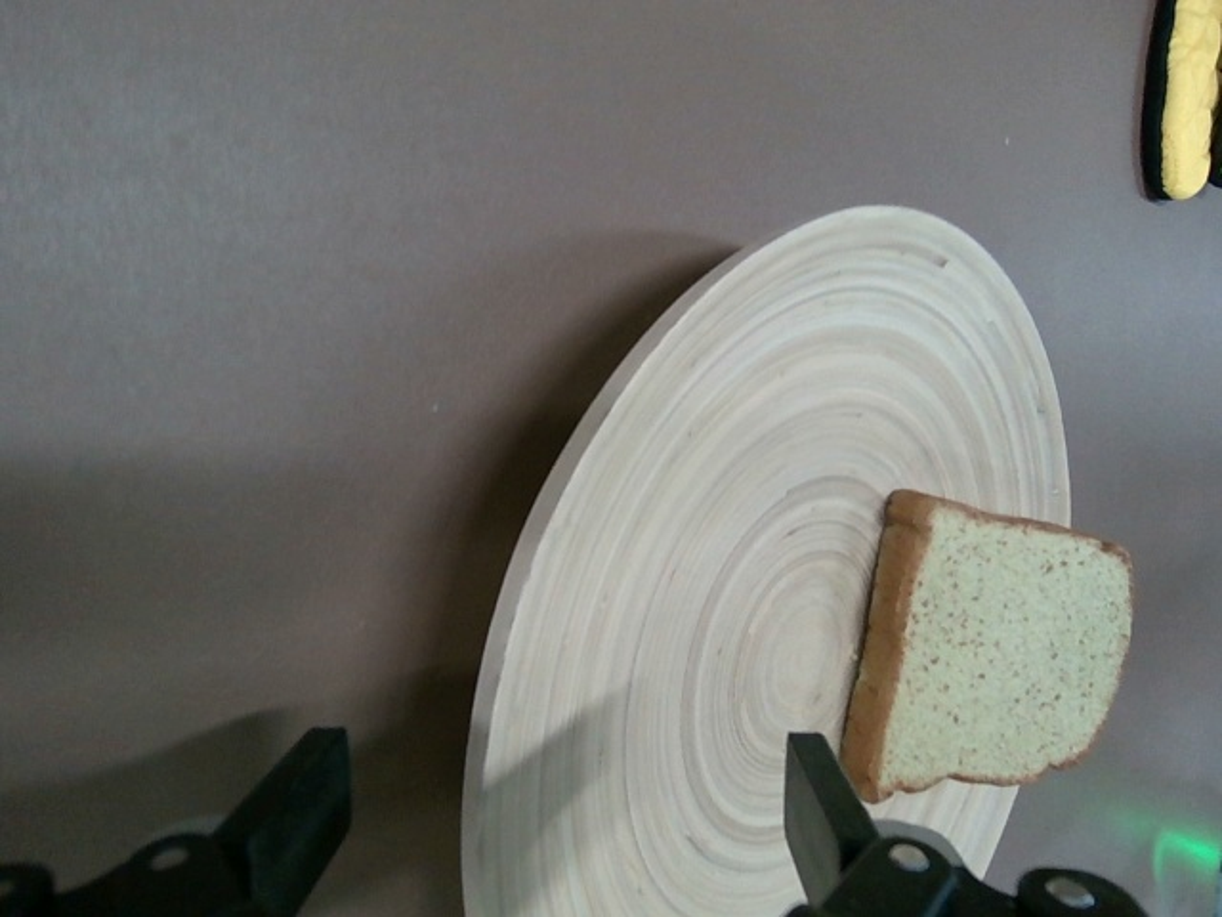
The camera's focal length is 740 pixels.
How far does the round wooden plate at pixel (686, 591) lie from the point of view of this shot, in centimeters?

The round wooden plate at pixel (686, 591) sits about 21.2 centimetres away.

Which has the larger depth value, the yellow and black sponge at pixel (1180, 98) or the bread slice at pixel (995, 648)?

The yellow and black sponge, I'd say.

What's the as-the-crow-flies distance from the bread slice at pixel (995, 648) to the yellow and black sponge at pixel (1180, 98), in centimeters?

37.1 centimetres or so.

